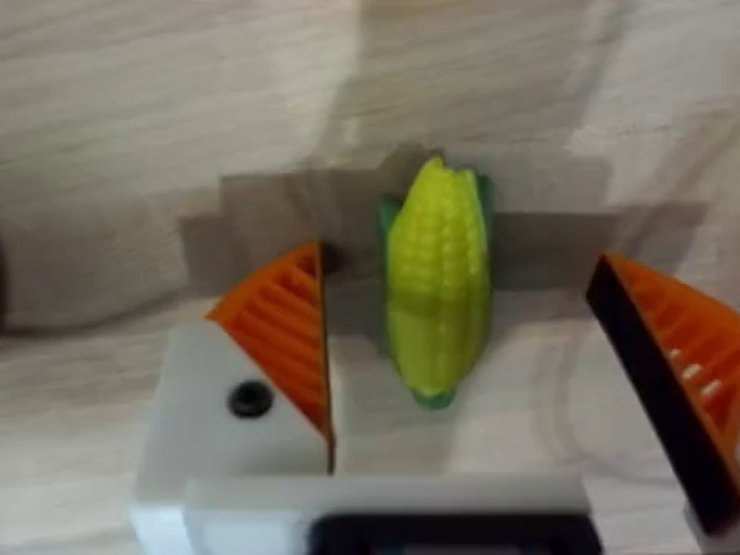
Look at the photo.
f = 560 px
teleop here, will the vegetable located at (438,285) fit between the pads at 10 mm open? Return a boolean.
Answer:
False
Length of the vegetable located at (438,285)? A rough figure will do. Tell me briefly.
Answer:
91 mm end to end.
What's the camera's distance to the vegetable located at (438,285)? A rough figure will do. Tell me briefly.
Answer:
Its depth is about 183 mm.
